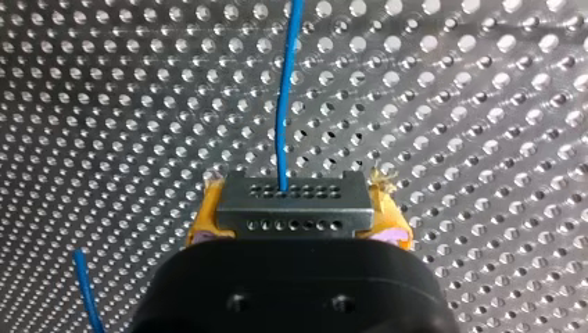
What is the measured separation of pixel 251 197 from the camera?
4.79 inches

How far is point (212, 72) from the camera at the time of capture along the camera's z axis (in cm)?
28.9

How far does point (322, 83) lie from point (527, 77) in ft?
0.38

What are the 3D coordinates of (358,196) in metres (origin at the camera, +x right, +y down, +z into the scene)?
(0.019, 0.007, 0.121)

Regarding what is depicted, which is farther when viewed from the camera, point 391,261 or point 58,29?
point 58,29

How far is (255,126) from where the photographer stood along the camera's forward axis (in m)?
0.30

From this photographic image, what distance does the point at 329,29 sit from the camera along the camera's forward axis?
9.82 inches

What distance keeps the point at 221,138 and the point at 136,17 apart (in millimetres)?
100

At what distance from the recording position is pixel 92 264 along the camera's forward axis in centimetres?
44.0

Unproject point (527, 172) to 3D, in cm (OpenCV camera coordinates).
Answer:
(14.2, 0.1, 25.2)

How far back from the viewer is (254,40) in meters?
0.27

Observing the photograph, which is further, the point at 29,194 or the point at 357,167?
the point at 29,194

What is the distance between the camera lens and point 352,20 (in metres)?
0.24

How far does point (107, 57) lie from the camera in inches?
12.26

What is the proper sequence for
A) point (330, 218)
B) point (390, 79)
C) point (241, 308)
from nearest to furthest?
1. point (241, 308)
2. point (330, 218)
3. point (390, 79)

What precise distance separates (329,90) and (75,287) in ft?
1.26

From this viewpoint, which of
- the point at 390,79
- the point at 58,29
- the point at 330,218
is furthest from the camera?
the point at 58,29

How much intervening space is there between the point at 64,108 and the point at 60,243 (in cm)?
16.5

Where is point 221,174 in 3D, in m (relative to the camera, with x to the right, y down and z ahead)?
(-0.056, 0.002, 0.326)

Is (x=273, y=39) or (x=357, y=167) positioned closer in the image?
(x=273, y=39)

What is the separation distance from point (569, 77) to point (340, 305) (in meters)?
0.22

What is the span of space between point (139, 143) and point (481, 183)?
0.26 meters

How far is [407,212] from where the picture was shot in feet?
0.95
